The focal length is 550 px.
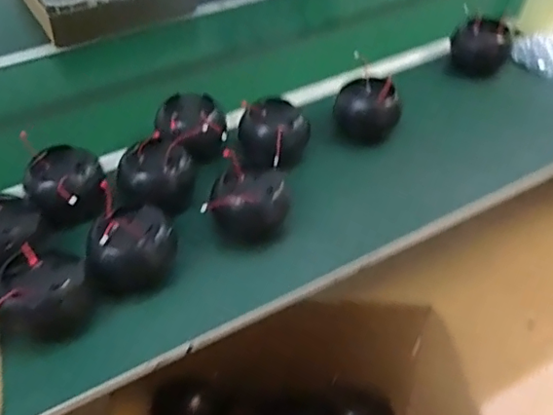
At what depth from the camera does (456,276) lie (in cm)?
160.5

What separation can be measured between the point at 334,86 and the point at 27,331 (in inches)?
28.21

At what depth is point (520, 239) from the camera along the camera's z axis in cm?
169.7

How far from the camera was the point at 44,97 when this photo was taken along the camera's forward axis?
1.258m

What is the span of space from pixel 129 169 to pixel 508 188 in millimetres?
671

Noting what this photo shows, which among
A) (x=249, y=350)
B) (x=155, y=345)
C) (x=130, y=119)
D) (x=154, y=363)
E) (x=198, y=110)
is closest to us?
(x=154, y=363)

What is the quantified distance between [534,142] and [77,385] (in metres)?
1.056

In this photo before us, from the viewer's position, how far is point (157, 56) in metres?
1.346

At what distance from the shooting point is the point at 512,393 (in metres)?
1.502

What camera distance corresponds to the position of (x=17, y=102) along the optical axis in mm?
1227

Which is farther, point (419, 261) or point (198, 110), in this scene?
point (419, 261)

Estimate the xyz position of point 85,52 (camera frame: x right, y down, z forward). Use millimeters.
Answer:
(-454, -369, 1287)

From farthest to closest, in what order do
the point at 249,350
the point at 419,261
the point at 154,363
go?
1. the point at 419,261
2. the point at 249,350
3. the point at 154,363

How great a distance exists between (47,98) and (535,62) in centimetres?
110.8

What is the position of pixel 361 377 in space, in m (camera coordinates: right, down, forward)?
(0.194, 0.389, 1.270)

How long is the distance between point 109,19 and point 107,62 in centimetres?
9.8

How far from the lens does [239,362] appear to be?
120.8 cm

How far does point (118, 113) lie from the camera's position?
134.5cm

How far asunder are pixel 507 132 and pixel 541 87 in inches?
4.65

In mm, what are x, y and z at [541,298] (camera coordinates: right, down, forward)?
(770, 265, 1642)

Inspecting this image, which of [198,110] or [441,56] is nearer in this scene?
[198,110]

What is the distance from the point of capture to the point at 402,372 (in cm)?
126.4

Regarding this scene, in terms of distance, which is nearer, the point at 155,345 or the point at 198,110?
the point at 155,345
